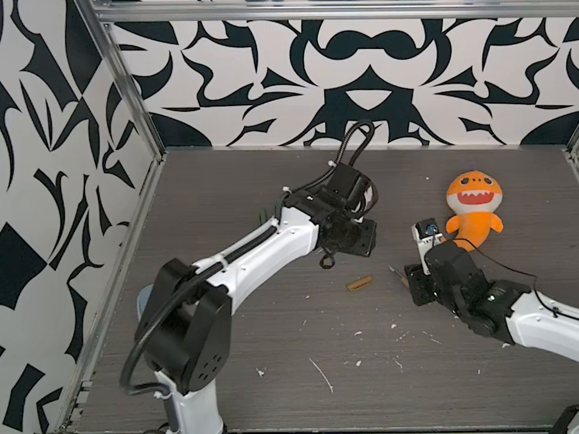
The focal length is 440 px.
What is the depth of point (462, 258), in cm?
65.5
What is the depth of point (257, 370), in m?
0.86
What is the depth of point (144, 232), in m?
1.08
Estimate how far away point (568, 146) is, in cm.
129.3
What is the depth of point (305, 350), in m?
0.89
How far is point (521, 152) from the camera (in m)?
1.30
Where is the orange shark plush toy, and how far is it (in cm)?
(473, 196), 103.0 cm
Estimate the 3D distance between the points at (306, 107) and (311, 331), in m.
0.59
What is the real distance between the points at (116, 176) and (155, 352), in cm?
74.9
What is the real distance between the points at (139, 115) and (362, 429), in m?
0.95
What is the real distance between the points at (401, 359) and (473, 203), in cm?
38.6
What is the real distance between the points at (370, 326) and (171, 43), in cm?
79.9
